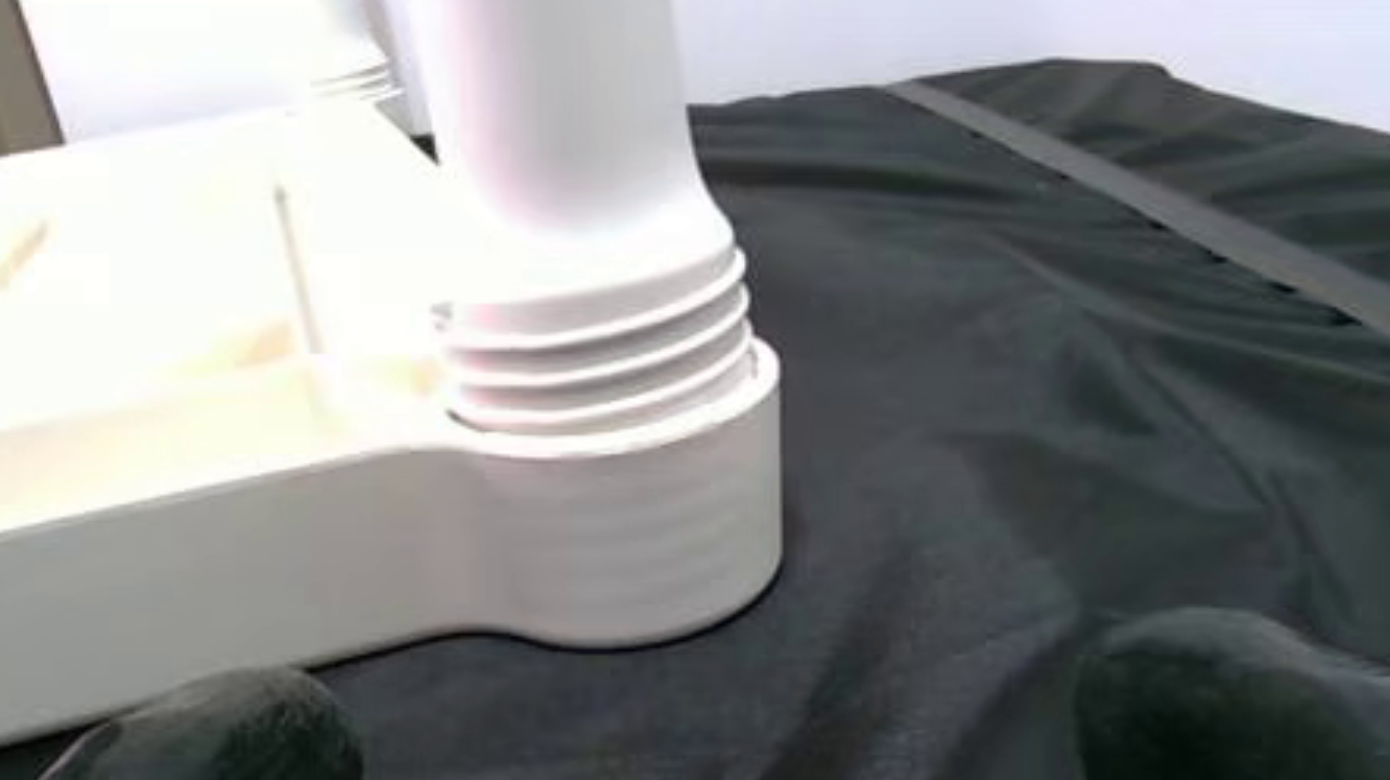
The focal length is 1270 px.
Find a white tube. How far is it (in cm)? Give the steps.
Pixel: (593, 321)
Opposite edges: (443, 150), (686, 123)
Span in the image = √((686 − 443)² + (150 − 123)²) = 244 px
Real span ≈ 3.2 cm
Distance from the camera = focal length × real span ÷ span in the image = 1270 × 3.2 ÷ 244 = 16.7 cm
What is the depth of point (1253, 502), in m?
0.207
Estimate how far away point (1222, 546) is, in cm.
19.6
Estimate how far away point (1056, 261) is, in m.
0.337
